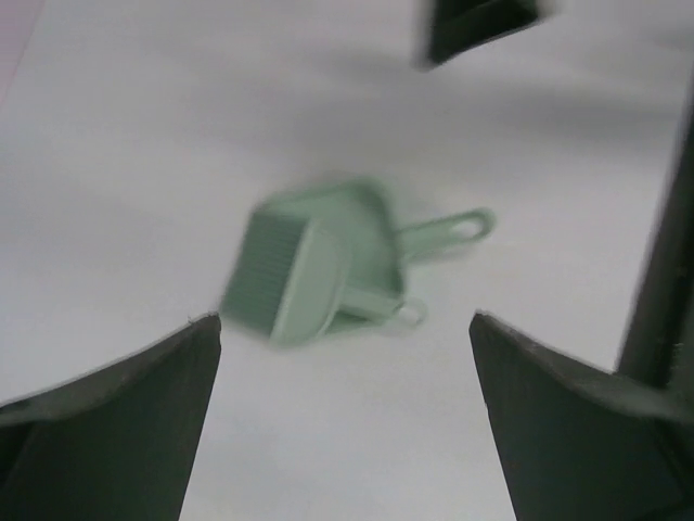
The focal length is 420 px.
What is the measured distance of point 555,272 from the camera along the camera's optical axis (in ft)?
1.246

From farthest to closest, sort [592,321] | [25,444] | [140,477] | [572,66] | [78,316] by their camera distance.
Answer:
[78,316]
[572,66]
[592,321]
[140,477]
[25,444]

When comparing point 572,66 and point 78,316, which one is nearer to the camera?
point 572,66

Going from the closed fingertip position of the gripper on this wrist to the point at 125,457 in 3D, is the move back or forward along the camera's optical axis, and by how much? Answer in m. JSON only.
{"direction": "back", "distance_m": 0.063}

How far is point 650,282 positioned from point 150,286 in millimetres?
475

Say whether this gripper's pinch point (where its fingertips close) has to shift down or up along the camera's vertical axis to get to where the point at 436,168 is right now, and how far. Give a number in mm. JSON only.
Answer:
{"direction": "up", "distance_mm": 111}

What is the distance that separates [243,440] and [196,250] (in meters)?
0.192

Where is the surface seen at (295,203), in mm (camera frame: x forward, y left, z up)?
(419, 57, 62)

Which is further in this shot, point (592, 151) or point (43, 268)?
point (43, 268)

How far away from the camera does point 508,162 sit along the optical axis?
39.6cm

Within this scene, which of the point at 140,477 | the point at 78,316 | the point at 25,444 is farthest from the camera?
the point at 78,316

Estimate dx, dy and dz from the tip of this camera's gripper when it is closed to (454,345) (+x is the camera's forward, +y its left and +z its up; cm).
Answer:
(23.5, -9.5, -5.5)

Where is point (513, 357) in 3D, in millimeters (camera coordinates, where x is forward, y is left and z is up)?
(111, -42, -24)

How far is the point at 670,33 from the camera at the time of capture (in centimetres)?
38.9

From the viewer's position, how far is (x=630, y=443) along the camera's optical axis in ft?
0.214

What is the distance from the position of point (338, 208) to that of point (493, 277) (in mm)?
160

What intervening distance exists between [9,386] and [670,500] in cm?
56.4

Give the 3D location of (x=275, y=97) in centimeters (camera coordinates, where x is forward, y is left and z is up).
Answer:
(43.4, 8.0, 17.6)

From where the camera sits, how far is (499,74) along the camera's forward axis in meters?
0.406

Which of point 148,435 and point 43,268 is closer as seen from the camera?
point 148,435

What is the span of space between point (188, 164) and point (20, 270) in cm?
22.1

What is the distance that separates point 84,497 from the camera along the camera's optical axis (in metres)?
0.073

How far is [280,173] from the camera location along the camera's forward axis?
0.425m

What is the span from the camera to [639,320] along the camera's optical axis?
14.39 inches

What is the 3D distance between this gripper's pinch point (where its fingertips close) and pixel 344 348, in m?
0.255

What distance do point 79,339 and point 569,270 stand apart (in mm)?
490

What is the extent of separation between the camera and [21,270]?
1.484 feet
